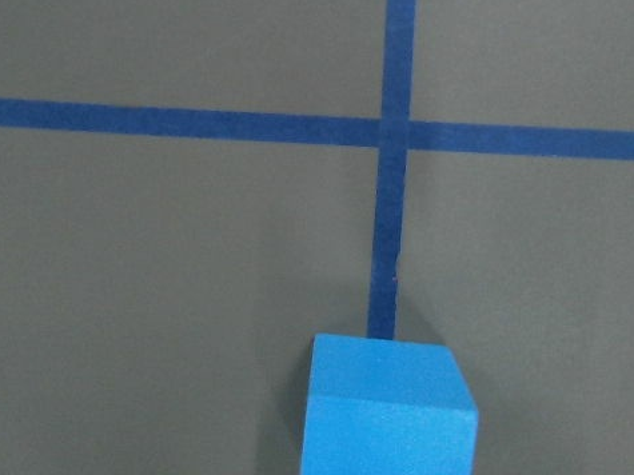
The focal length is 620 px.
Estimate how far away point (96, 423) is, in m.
0.230
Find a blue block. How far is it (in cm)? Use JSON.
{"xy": [391, 408], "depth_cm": 16.7}
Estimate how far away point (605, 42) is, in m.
0.209
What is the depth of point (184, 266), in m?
0.222
